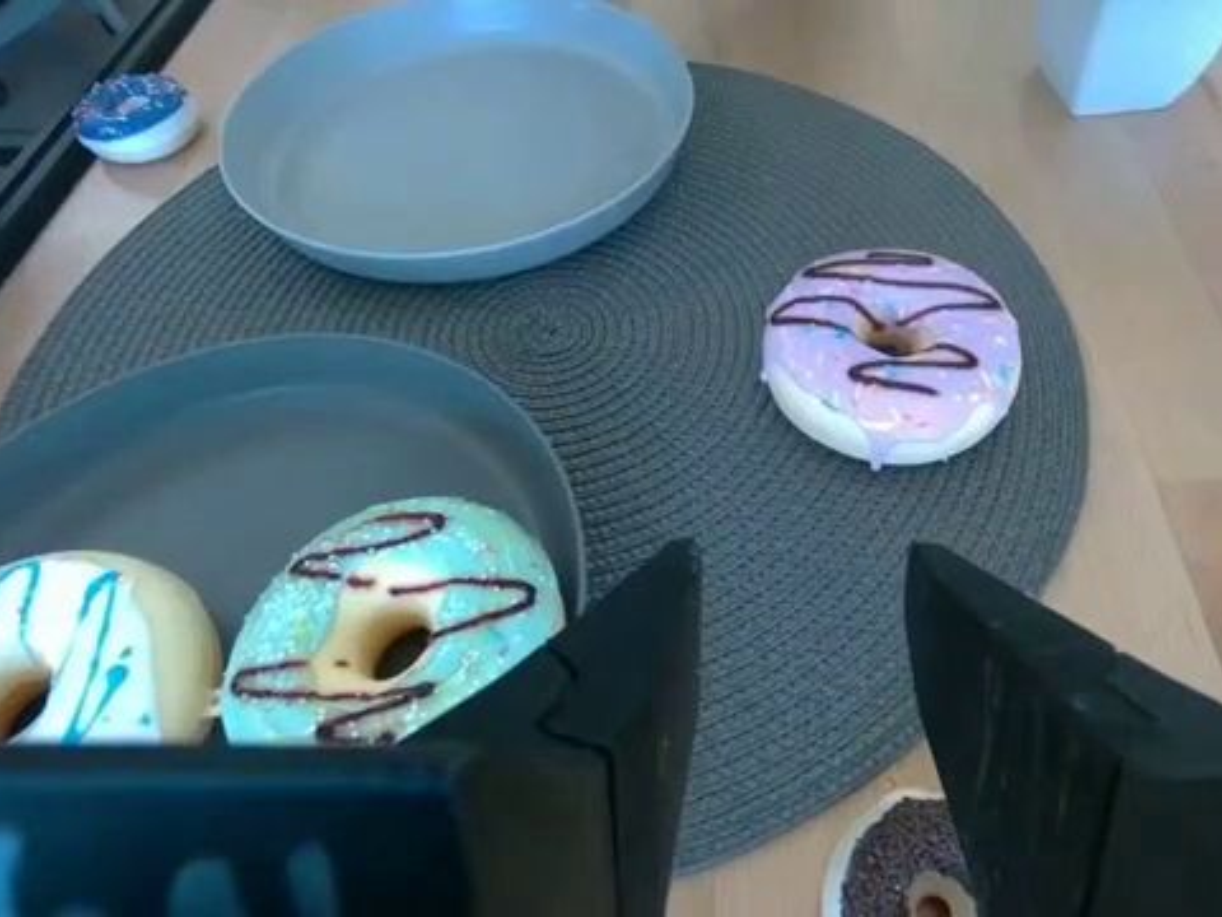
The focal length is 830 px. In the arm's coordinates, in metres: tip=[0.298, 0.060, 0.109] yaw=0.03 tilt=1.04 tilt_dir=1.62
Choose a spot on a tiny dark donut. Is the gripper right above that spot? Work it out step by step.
Tiny dark donut: pixel (910, 869)
Going straight down, the gripper lands at: (787, 839)
Gap right in the picture ≈ 0.027 m
Gap up in the picture ≈ -0.010 m
Picture right, in the arm's axes = (cos(yaw), sin(yaw)) = (cos(0.03), sin(0.03)) = (1.000, 0.030)
Picture up, in the arm's axes = (-sin(yaw), cos(yaw)) = (-0.030, 1.000)
Move = gap right × picture right + gap up × picture up = 0.027 × (1.000, 0.030) + (-0.010) × (-0.030, 1.000) = (0.027, -0.009) m
Goal = tip + move = (0.298, 0.060) + (0.027, -0.009) = (0.325, 0.051) m
Distance to move = √(0.027² + (-0.009)²) = 0.028 m
Lined up (within 0.02 m)? 0.028 ≥ 0.02, so no
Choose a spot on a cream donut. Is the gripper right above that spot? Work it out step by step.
Cream donut: pixel (21, 653)
Going straight down, the gripper lands at: (787, 839)
Gap right in the picture ≈ -0.179 m
Gap up in the picture ≈ 0.030 m
Picture right, in the arm's axes = (cos(yaw), sin(yaw)) = (cos(0.03), sin(0.03)) = (1.000, 0.030)
Picture up, in the arm's axes = (-sin(yaw), cos(yaw)) = (-0.030, 1.000)
Move = gap right × picture right + gap up × picture up = -0.179 × (1.000, 0.030) + 0.030 × (-0.030, 1.000) = (-0.180, 0.025) m
Goal = tip + move = (0.298, 0.060) + (-0.180, 0.025) = (0.118, 0.085) m
Distance to move = √((-0.180)² + 0.025²) = 0.182 m
Lined up (within 0.02 m)? 0.182 ≥ 0.02, so no
